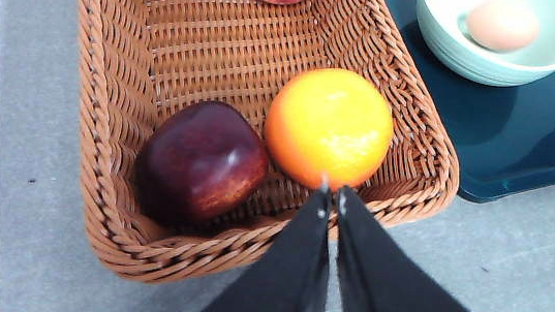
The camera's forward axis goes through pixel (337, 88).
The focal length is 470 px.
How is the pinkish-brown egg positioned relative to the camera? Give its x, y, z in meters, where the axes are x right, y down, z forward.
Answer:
[0.146, -0.057, 0.423]
